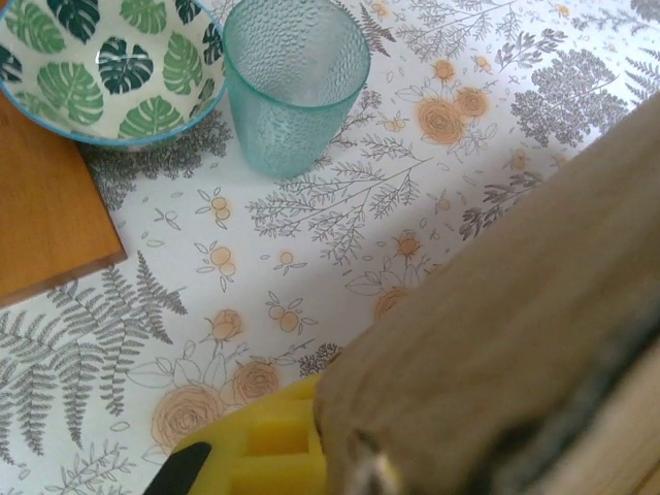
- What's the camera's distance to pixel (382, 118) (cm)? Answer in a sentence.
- Pixel (382, 118) appears at a camera distance of 32.7 centimetres.
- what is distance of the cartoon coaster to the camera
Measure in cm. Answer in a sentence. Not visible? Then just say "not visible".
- not visible
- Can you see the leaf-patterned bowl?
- yep
